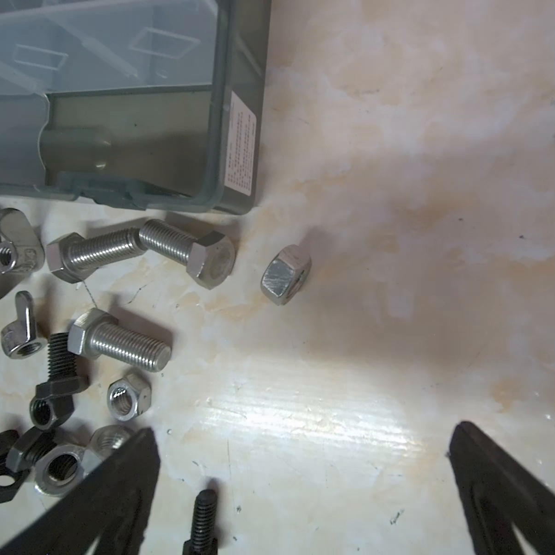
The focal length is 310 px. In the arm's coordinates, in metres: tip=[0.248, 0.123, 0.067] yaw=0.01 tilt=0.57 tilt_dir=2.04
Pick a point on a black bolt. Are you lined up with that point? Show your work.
Black bolt: at (204, 502)
Going straight down, the gripper lands at: (344, 384)
Offset right in the image ≈ -0.074 m
Offset up in the image ≈ -0.062 m
Image right, in the arm's axes = (cos(yaw), sin(yaw)) = (cos(0.01), sin(0.01)) = (1.000, 0.010)
Image up, in the arm's axes = (-sin(yaw), cos(yaw)) = (-0.010, 1.000)
Move = offset right · image right + offset up · image up = -0.074 · (1.000, 0.010) + (-0.062) · (-0.010, 1.000) = (-0.073, -0.063) m
Target = tip + move = (0.248, 0.123) + (-0.073, -0.063) = (0.175, 0.060) m
Length of the move = √((-0.073)² + (-0.063)²) = 0.096 m
Lined up (within 0.02 m)? 0.096 ≥ 0.02, so no
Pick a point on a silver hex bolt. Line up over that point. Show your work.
Silver hex bolt: at (96, 336)
Going straight down, the gripper lands at: (344, 384)
Offset right in the image ≈ -0.134 m
Offset up in the image ≈ 0.019 m
Image right, in the arm's axes = (cos(yaw), sin(yaw)) = (cos(0.01), sin(0.01)) = (1.000, 0.010)
Image up, in the arm's axes = (-sin(yaw), cos(yaw)) = (-0.010, 1.000)
Move = offset right · image right + offset up · image up = -0.134 · (1.000, 0.010) + 0.019 · (-0.010, 1.000) = (-0.134, 0.018) m
Target = tip + move = (0.248, 0.123) + (-0.134, 0.018) = (0.114, 0.141) m
Length of the move = √((-0.134)² + 0.018²) = 0.135 m
Lined up before the move (within 0.02 m)? 0.135 ≥ 0.02, so no
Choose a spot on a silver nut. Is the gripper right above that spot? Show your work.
Silver nut: at (285, 276)
Going straight down, the gripper lands at: (344, 384)
Offset right in the image ≈ -0.024 m
Offset up in the image ≈ 0.049 m
Image right, in the arm's axes = (cos(yaw), sin(yaw)) = (cos(0.01), sin(0.01)) = (1.000, 0.010)
Image up, in the arm's axes = (-sin(yaw), cos(yaw)) = (-0.010, 1.000)
Move = offset right · image right + offset up · image up = -0.024 · (1.000, 0.010) + 0.049 · (-0.010, 1.000) = (-0.024, 0.049) m
Target = tip + move = (0.248, 0.123) + (-0.024, 0.049) = (0.224, 0.172) m
Length of the move = √((-0.024)² + 0.049²) = 0.055 m
Lined up (within 0.02 m)? 0.055 ≥ 0.02, so no
